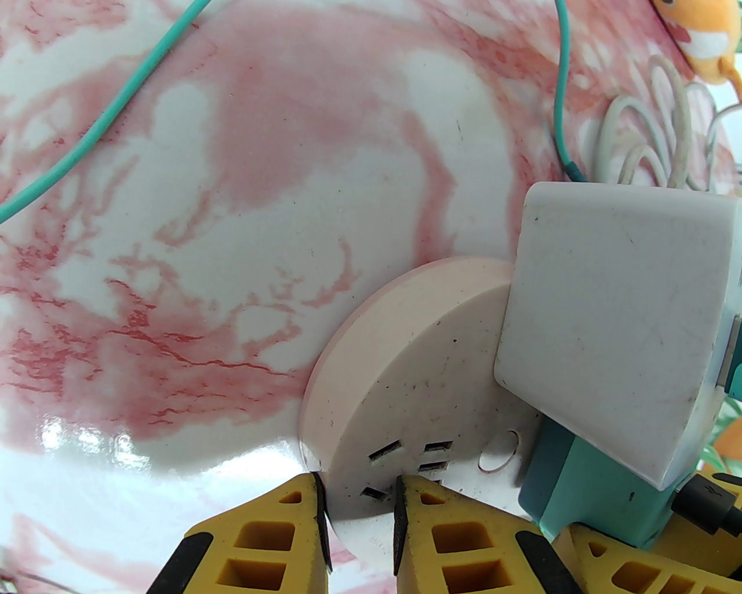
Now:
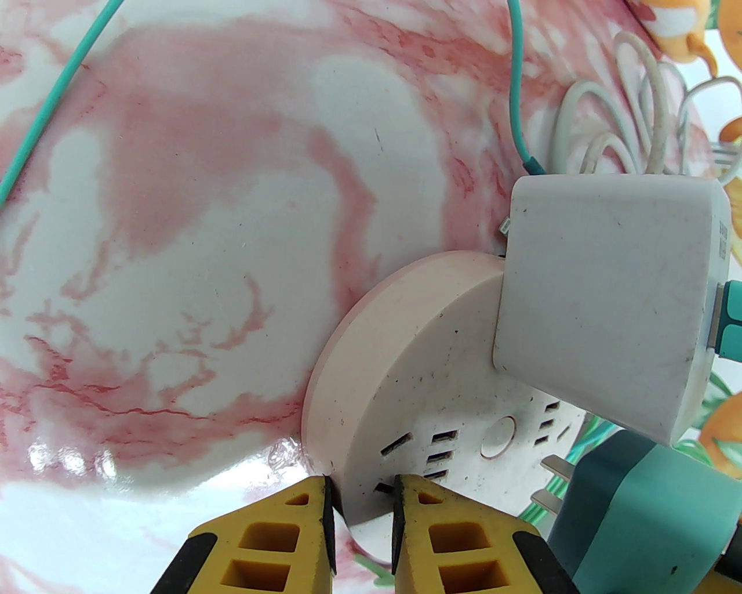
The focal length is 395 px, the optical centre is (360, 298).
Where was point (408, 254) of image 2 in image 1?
[478, 236]
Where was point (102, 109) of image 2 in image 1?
[213, 67]
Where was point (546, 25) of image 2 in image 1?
[595, 42]
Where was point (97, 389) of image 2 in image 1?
[178, 338]
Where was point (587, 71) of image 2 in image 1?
[629, 86]
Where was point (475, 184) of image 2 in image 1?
[535, 180]
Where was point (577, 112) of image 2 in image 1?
[619, 124]
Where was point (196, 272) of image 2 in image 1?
[295, 230]
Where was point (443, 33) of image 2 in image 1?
[512, 42]
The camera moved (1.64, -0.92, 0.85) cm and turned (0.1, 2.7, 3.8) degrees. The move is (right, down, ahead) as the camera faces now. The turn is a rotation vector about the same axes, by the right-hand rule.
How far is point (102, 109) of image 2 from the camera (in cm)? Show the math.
Same point in image 1: (213, 67)
Lens distortion: too large to triangulate
Depth by eye ~ 6.5 cm
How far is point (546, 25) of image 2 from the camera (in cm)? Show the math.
Same point in image 1: (595, 42)
Lens distortion: too large to triangulate
Depth by eye ~ 12.9 cm
